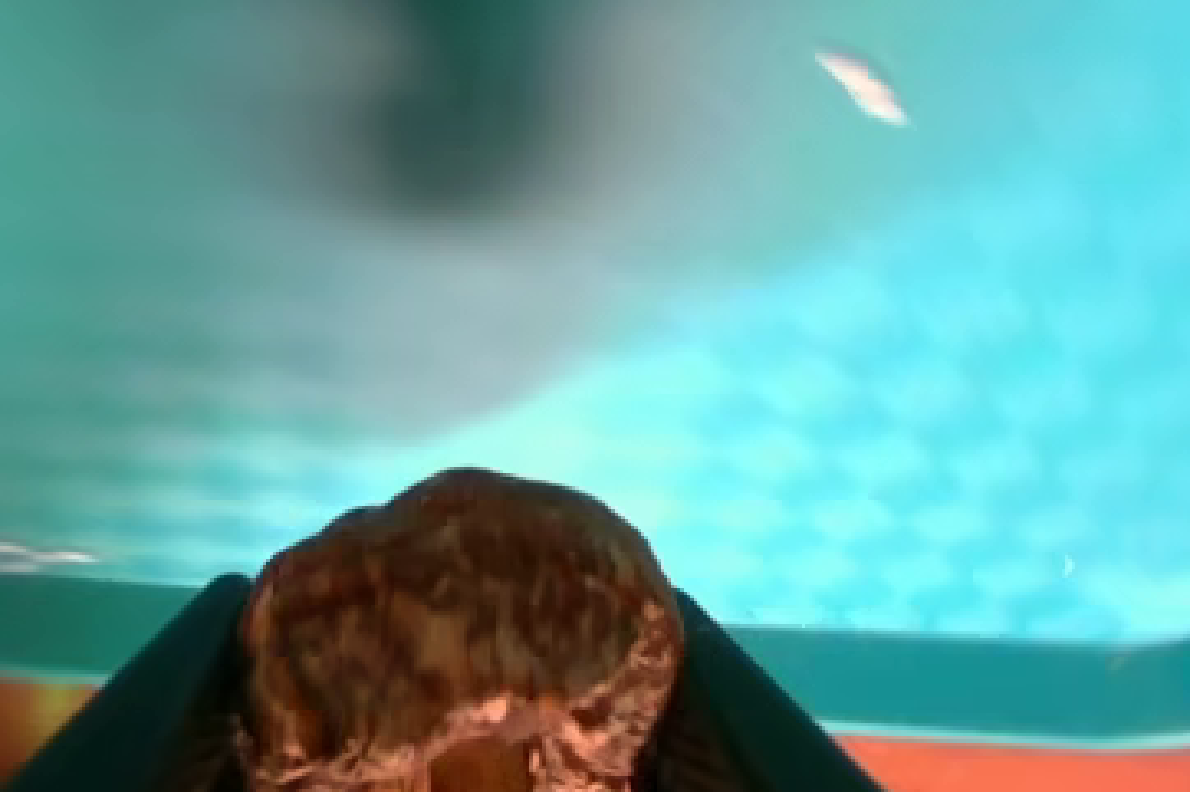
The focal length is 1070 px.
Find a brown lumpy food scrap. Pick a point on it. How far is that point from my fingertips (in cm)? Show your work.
Where the fingertips would meet: at (440, 632), depth ≈ 9.5 cm
Brown lumpy food scrap: at (465, 622), depth ≈ 7.3 cm
Forward = object depth − fingertip depth = 7.3 − 9.5 = -2.2 cm
Right of the fingertips ≈ 0.2 cm
Down from the fingertips ≈ -0.8 cm
Distance = √(forward² + right² + down²) = √((-2.2)² + 0.2² + (-0.8)²) = 2.3 cm
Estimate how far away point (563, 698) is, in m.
0.071
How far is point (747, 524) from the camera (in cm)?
17.9
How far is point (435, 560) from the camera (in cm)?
7.6
